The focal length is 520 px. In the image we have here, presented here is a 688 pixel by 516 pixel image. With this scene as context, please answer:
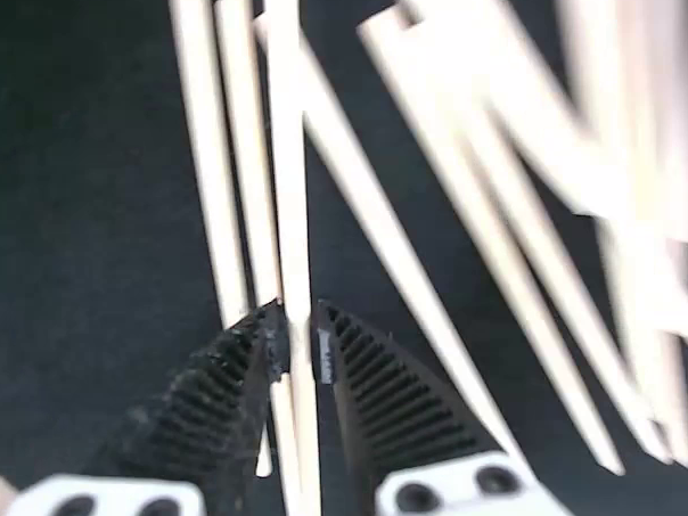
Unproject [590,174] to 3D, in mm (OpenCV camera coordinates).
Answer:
(76, -26, 161)

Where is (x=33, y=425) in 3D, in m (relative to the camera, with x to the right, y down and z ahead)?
(-0.095, 0.051, 0.159)

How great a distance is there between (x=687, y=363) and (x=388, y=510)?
0.596 ft

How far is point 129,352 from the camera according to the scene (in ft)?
0.511

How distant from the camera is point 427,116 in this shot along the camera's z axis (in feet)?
0.474

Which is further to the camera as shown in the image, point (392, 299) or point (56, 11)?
point (392, 299)

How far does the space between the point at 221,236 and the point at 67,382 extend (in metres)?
0.065

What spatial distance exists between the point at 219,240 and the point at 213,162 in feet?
0.074

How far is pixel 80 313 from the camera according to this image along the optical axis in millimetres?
148

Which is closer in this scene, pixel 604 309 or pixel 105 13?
pixel 105 13

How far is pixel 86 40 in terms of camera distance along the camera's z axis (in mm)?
122

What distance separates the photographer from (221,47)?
129mm

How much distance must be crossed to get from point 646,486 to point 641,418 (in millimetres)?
44

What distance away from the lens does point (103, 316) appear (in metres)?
0.150

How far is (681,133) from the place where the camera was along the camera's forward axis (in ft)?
0.528

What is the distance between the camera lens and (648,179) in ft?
0.543

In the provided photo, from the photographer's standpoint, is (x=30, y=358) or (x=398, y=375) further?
(x=30, y=358)

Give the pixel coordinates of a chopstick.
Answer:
(288, 154)
